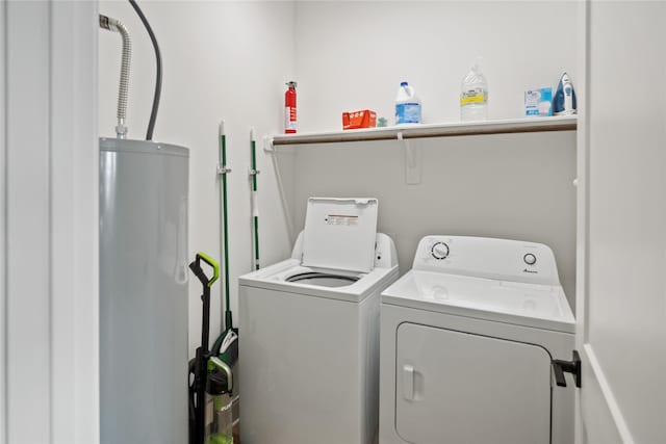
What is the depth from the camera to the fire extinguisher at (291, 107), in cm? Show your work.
Edge pixels: (290, 81), (290, 133)
Actual size parallel to the image plane ≈ 34.0 cm
Apparent size = 133 − 81 = 52 px
Focal length ≈ 380 px
Depth = focal length × actual size / apparent size = 380 × 34.0 / 52 = 248.5 cm
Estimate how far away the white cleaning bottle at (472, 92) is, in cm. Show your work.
Edge pixels: (474, 63), (474, 120)
Actual size parallel to the image plane ≈ 29.7 cm
Apparent size = 120 − 63 = 57 px
Depth = focal length × actual size / apparent size = 380 × 29.7 / 57 = 198.0 cm
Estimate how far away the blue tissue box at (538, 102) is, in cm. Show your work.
Edge pixels: (541, 88), (541, 116)
Actual size parallel to the image plane ≈ 13.9 cm
Apparent size = 116 − 88 = 28 px
Depth = focal length × actual size / apparent size = 380 × 13.9 / 28 = 188.6 cm
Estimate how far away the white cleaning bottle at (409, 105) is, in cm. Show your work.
Edge pixels: (407, 81), (406, 124)
Actual size parallel to the image plane ≈ 23.9 cm
Apparent size = √((407 − 406)² + (124 − 81)²) = 43 px
Depth = focal length × actual size / apparent size = 380 × 23.9 / 43 = 211.2 cm
